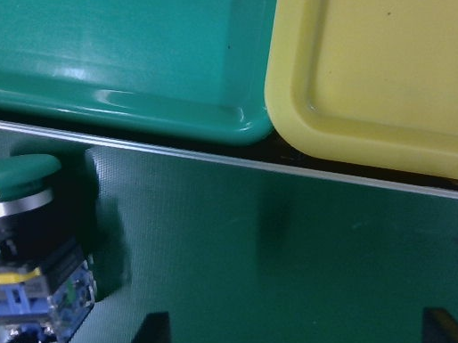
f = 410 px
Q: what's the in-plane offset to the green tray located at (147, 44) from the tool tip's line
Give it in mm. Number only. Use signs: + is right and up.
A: -80, 122
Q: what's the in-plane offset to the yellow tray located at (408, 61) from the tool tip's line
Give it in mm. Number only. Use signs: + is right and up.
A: 74, 112
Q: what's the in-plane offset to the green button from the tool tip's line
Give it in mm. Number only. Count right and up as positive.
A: -115, 53
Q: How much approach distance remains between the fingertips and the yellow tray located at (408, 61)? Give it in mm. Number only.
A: 97
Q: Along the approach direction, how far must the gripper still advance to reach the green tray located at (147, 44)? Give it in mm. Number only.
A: 99
